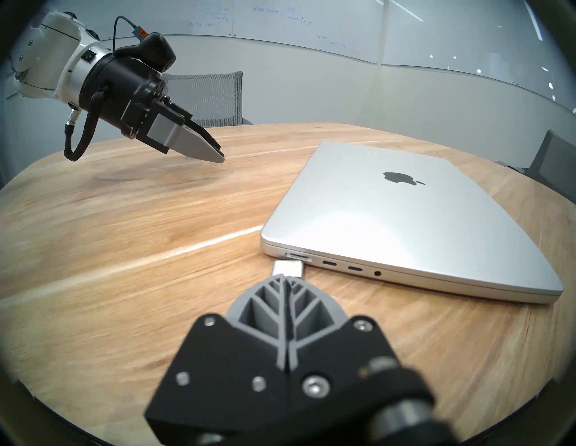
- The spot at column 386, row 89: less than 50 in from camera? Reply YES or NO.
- NO
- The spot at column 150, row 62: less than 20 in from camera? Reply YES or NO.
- YES
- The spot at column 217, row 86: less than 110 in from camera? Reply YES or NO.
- YES
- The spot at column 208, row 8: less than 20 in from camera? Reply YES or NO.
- NO
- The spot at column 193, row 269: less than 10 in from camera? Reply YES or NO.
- YES
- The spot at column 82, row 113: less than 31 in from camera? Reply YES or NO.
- NO
